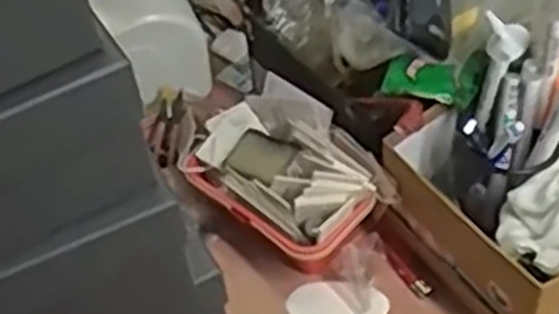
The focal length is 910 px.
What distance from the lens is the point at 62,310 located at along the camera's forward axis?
526 mm

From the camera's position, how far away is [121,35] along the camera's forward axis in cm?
84.0

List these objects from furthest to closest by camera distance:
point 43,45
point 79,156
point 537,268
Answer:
point 537,268
point 79,156
point 43,45

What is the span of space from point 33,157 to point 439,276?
0.419m

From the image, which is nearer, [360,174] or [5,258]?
[5,258]

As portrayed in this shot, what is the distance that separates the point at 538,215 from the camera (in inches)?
27.91

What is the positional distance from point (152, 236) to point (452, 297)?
1.096ft

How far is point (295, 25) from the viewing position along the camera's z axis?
81.1 centimetres

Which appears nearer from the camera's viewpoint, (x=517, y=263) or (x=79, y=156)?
(x=79, y=156)

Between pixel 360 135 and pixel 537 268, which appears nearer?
pixel 537 268

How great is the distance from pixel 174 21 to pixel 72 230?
403 mm

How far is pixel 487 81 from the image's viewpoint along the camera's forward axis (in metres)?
0.750

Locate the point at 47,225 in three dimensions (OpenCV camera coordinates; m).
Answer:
(-0.122, 0.036, 0.488)

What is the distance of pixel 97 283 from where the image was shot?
20.67 inches

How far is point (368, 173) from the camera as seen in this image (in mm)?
774

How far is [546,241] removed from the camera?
677 mm

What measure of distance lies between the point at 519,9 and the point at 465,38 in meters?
0.051

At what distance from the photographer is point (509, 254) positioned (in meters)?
0.689

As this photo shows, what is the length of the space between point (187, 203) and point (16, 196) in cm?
37.8

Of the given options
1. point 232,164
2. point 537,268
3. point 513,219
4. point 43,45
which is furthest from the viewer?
point 232,164

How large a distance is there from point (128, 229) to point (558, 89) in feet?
1.277

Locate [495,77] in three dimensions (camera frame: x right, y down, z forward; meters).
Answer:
(0.179, -0.066, 0.746)

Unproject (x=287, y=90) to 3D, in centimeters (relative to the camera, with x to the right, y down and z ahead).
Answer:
(0.7, -6.1, 83.7)
